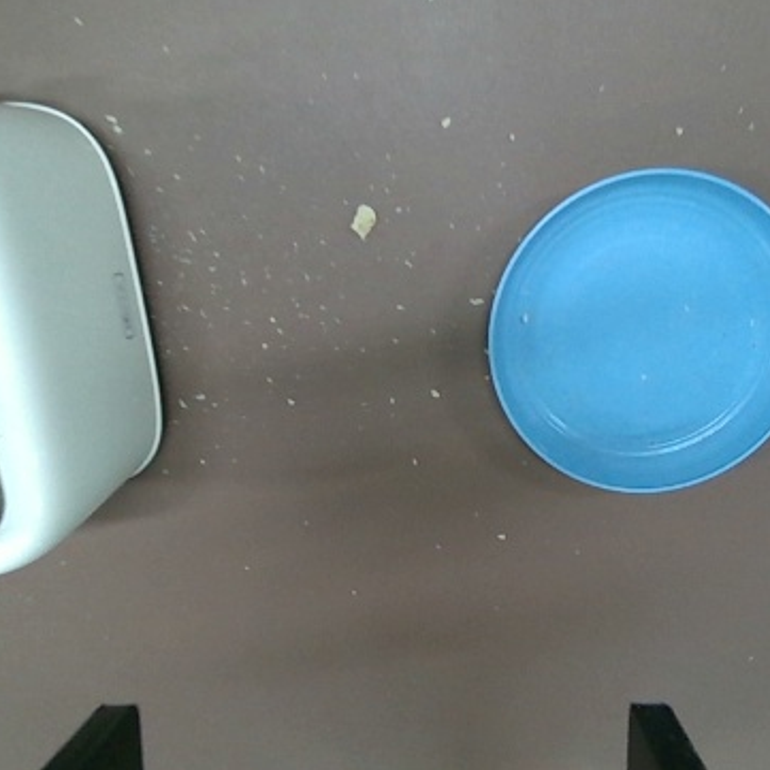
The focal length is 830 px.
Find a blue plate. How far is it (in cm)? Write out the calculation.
Location: (653, 316)
Endpoints: (652, 171), (652, 491)
Apparent size = 491 - 171 = 320 px
Real size: about 19.7 cm
Distance = focal length * real size / apparent size = 830 * 19.7 / 320 = 51.1 cm
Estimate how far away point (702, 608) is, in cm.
57.5
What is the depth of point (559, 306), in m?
0.508
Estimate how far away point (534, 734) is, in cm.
60.7
